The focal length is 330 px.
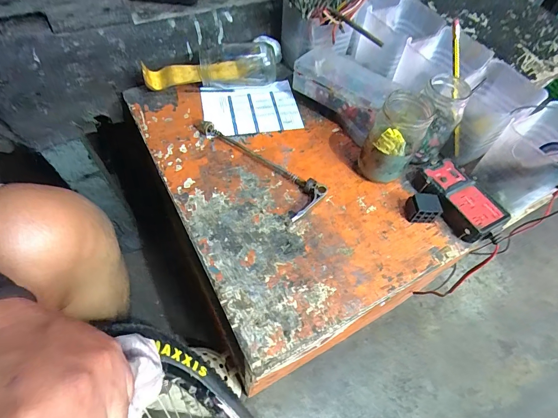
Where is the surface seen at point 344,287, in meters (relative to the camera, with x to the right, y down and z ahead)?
(0.071, 0.084, 0.353)

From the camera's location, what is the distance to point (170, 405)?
62.3 centimetres

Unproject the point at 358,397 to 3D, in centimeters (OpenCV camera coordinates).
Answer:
(17.6, 41.4, 72.2)

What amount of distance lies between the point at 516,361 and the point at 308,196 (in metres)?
0.754

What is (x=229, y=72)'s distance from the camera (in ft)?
1.614

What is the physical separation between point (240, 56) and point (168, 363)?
18.34 inches

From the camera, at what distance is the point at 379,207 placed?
41.5 cm

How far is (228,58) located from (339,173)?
25.0cm

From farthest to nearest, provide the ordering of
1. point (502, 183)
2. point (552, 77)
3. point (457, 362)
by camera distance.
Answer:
point (457, 362)
point (552, 77)
point (502, 183)

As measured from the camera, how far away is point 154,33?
47.6cm

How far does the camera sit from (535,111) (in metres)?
0.415

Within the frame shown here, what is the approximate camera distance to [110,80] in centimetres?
48.9

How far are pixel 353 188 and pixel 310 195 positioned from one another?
62 millimetres

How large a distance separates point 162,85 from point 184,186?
178 mm

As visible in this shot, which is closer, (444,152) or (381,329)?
(444,152)

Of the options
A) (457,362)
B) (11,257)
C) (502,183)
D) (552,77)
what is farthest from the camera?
(457,362)

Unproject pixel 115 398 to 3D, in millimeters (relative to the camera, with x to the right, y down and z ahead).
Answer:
(-103, 119, 206)

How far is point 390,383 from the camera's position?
2.441 ft

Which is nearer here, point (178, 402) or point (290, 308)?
point (290, 308)

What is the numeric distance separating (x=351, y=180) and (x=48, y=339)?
351 millimetres

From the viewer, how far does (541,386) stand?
29.86 inches

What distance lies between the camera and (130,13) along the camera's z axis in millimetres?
456

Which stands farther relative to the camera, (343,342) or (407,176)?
(343,342)
